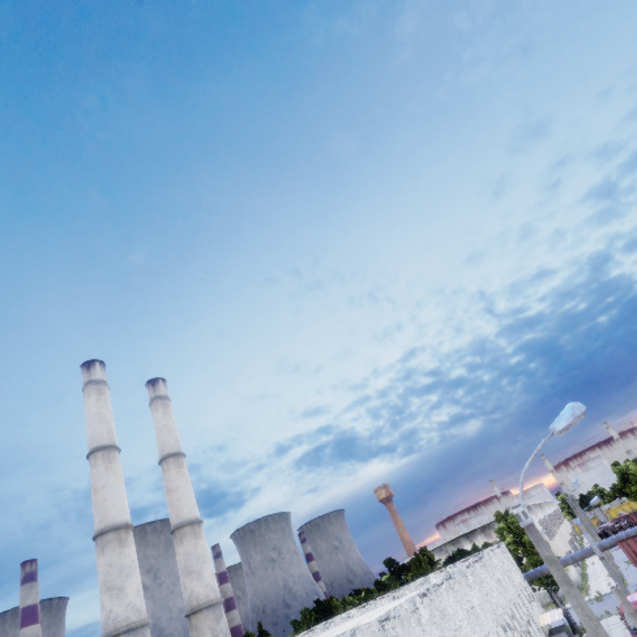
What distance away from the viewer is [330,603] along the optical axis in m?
46.9

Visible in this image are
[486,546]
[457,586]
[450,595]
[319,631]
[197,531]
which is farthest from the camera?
[486,546]

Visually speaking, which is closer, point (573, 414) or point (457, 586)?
point (573, 414)

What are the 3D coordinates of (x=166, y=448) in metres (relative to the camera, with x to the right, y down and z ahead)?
(-13.99, 12.32, 36.61)

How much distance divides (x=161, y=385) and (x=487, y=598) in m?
32.3

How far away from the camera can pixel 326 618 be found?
4504 centimetres

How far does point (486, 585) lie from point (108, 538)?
23854mm

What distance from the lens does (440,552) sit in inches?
2141

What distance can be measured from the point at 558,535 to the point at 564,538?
354 inches

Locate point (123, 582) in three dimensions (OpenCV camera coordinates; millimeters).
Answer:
(-12700, 17413, 25264)

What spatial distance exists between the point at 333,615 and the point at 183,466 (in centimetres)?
2754

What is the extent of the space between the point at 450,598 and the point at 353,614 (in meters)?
23.9

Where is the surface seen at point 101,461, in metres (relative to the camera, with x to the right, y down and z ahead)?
(-16.50, 11.18, 30.00)

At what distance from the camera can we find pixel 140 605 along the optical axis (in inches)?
988

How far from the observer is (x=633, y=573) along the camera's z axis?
45073 mm

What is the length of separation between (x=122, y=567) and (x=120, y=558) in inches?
22.9

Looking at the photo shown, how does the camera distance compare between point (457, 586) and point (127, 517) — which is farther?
point (127, 517)

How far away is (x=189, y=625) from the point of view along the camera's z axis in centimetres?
2883

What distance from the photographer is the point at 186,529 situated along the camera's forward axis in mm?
32429

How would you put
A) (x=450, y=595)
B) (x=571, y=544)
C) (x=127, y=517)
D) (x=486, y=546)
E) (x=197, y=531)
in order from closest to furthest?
1. (x=450, y=595)
2. (x=127, y=517)
3. (x=197, y=531)
4. (x=486, y=546)
5. (x=571, y=544)

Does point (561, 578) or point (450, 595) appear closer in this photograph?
point (561, 578)

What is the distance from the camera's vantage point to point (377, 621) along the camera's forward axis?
39.0 ft

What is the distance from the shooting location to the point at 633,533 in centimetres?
3012
